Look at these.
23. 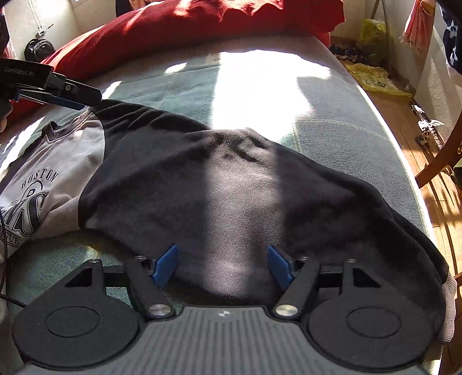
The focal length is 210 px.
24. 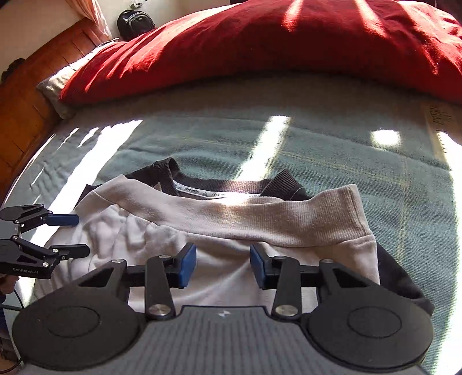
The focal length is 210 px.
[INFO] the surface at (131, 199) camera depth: 25.5 cm
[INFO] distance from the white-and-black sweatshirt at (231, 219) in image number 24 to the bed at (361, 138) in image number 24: 19.1 cm
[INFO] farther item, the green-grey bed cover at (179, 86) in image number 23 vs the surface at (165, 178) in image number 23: the green-grey bed cover at (179, 86) in image number 23
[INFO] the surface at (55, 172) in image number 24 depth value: 52.5 cm
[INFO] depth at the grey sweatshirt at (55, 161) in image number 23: 27.2 cm
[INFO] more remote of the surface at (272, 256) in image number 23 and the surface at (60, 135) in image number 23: the surface at (60, 135) in image number 23
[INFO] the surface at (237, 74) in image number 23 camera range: 31.8 cm
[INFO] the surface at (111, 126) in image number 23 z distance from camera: 29.1 cm
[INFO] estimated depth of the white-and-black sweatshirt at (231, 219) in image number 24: 19.5 cm
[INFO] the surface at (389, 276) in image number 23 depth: 12.8 cm
